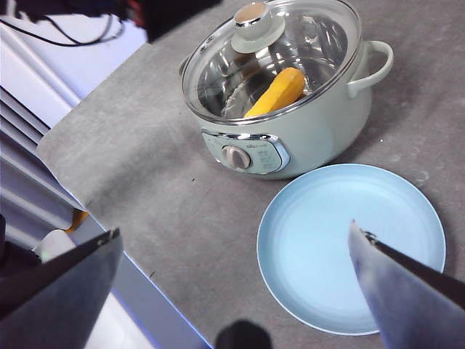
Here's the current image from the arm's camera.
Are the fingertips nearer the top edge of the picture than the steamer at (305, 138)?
no
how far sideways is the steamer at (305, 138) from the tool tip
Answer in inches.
right 3.2 inches
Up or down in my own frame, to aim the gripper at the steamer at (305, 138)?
down
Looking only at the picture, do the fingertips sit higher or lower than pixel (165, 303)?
higher
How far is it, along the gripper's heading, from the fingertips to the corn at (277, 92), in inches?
about 13.9 inches
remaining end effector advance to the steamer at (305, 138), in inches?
about 10.3 inches
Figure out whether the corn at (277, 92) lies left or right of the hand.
right
